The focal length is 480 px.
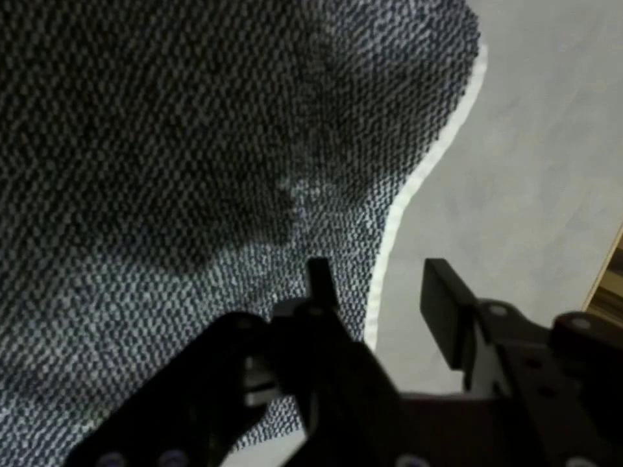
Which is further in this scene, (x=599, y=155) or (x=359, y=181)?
(x=599, y=155)

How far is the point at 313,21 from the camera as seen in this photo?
15.8 cm

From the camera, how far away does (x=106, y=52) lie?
0.451ft

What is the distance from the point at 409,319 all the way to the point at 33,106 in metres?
0.215

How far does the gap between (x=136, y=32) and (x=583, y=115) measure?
244mm

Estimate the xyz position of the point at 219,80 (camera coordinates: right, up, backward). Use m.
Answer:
(-0.030, 0.049, -0.153)

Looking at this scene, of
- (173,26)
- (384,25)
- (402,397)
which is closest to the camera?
(402,397)

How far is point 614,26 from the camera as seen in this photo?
0.256 metres

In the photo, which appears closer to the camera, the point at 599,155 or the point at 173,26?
the point at 173,26

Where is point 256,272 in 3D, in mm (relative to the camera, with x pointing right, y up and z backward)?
(-21, -15, -183)

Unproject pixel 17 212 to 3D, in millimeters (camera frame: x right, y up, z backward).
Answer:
(-89, 6, -141)

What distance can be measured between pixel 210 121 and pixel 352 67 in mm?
53

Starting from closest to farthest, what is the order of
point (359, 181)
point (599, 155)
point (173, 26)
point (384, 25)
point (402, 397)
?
1. point (402, 397)
2. point (173, 26)
3. point (384, 25)
4. point (359, 181)
5. point (599, 155)

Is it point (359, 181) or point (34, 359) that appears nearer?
point (34, 359)

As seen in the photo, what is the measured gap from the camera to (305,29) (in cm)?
15.8

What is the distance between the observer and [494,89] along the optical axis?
0.236 metres

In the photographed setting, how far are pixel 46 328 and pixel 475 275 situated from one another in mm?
229

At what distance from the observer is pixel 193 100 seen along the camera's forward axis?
0.151 m

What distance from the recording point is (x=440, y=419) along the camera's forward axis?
0.091 metres

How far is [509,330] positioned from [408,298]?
151 mm

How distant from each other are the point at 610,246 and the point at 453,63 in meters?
0.238

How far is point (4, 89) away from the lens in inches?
5.11

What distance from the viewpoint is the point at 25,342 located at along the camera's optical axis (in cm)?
15.3
